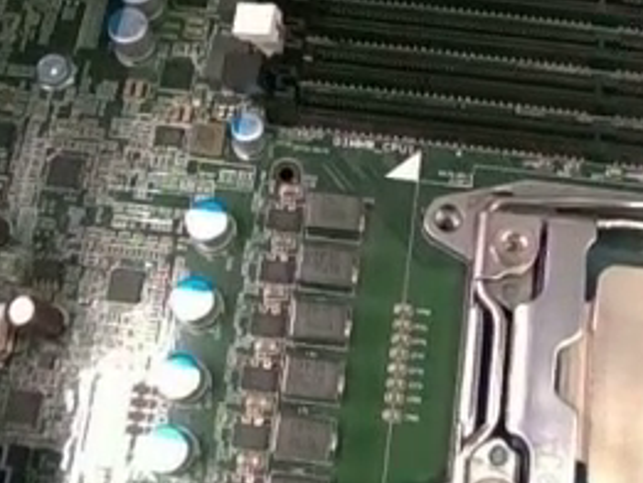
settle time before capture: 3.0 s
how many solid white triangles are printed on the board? Just one.
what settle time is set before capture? The settle time before capture is 3.0 s.
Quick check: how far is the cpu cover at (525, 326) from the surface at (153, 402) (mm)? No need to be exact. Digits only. 69
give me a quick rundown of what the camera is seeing It's a close view of a green computer motherboard. Long dark memory slots run along the top, the CPU socket hardware is on the right, and small components fill the left. There's a bright glare patch at the lower left.
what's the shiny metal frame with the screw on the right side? It's the CPU socket's retention bracket.
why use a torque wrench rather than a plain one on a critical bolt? It lets you tighten the bolt to a specified torque, so it's neither too loose nor overtightened.
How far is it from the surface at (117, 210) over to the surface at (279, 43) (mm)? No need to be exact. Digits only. 45
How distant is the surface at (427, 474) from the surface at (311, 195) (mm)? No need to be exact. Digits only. 54
